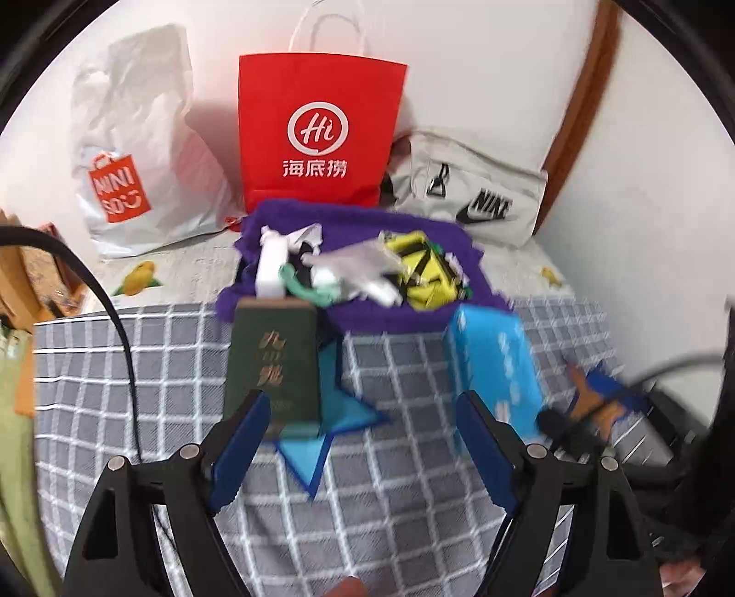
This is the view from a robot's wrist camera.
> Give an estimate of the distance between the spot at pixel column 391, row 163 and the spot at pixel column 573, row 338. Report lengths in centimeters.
The distance is about 44.2 centimeters.
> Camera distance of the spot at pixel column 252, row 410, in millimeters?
I'd estimate 95 millimeters.
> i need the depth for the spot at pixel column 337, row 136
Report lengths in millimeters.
Roughly 341 millimeters.
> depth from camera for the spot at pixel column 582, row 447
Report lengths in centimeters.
9.5 centimeters or so.
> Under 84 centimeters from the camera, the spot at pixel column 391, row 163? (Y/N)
Y
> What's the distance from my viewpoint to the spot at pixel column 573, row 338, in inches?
Estimated at 15.1 inches.
